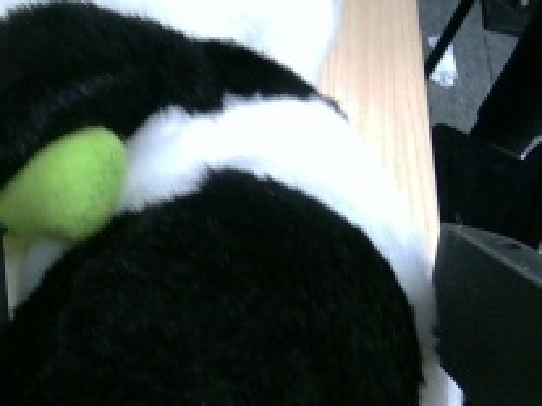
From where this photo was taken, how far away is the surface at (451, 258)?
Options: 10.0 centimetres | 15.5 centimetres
10.0 centimetres
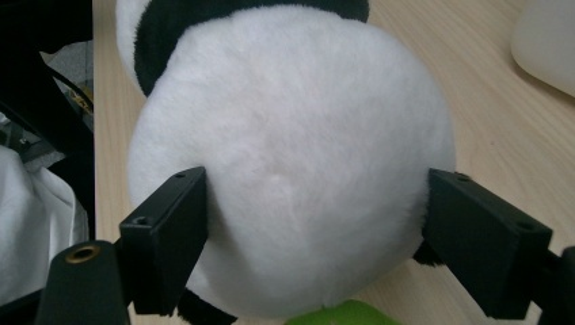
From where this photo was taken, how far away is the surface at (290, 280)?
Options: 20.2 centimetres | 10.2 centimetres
10.2 centimetres
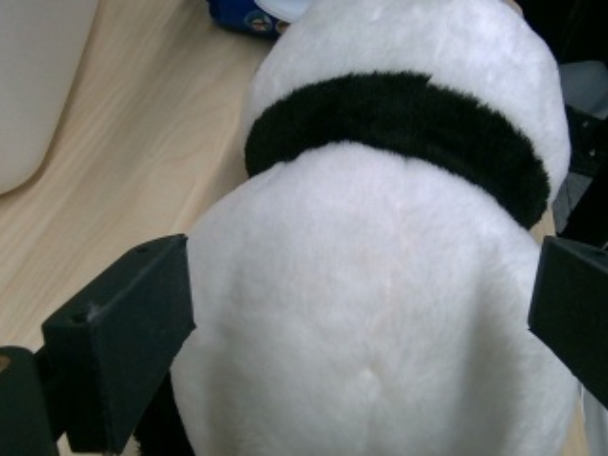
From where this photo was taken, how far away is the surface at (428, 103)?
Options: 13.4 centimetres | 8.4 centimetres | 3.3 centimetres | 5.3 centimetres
13.4 centimetres
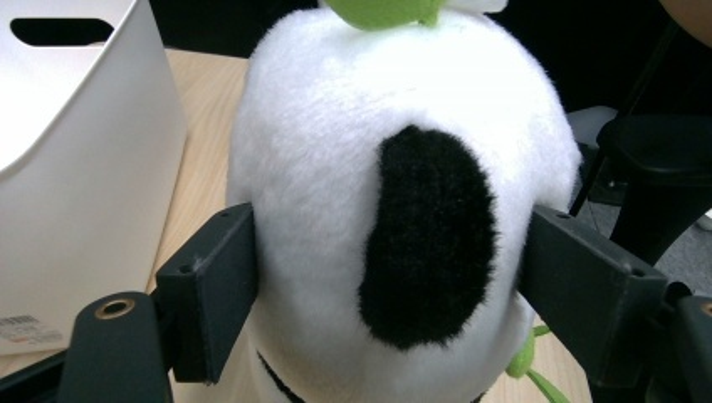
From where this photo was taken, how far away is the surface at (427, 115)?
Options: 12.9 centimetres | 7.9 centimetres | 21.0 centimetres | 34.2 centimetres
7.9 centimetres
